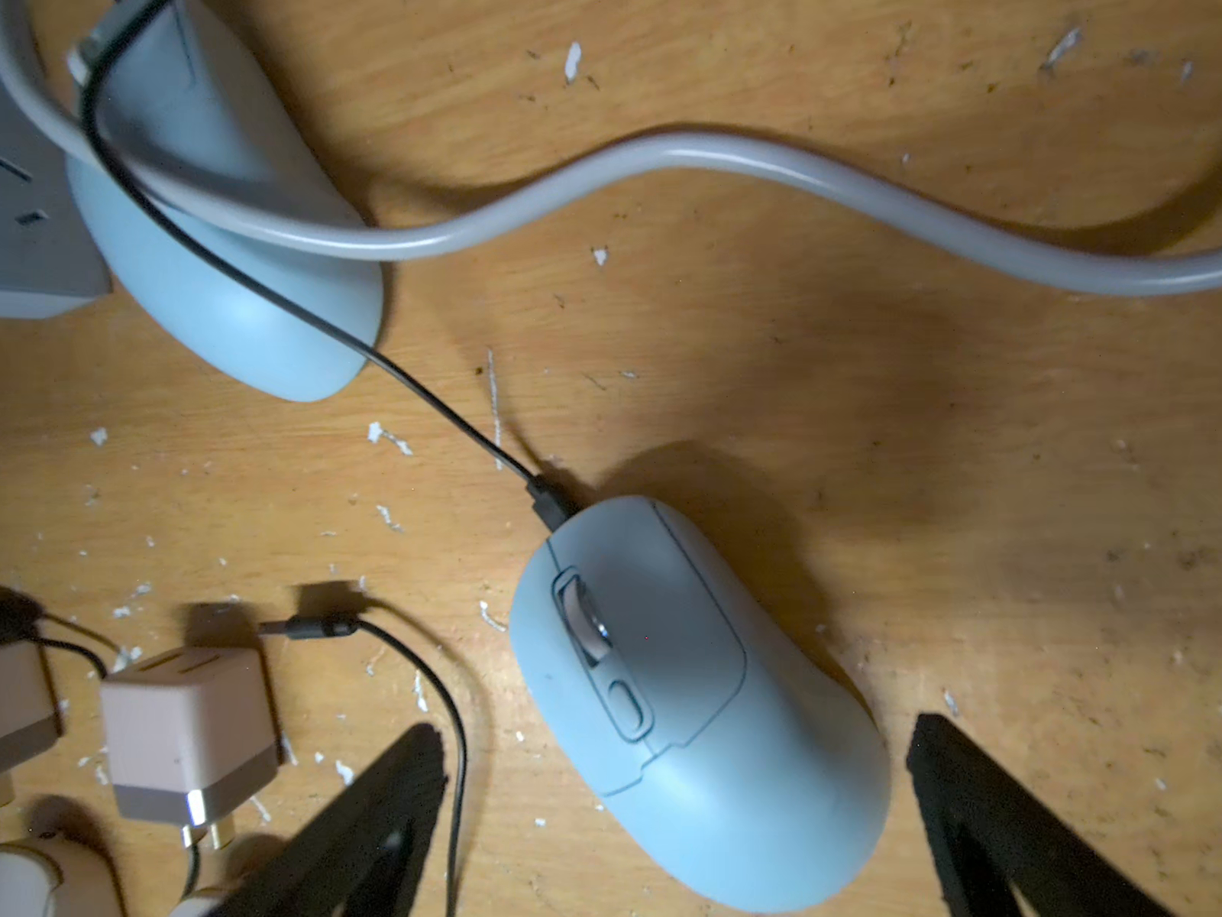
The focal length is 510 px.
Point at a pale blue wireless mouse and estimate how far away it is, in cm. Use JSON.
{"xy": [729, 753], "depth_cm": 10.7}
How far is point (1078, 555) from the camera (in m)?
0.12
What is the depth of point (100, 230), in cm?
13.2
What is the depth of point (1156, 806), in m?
0.12
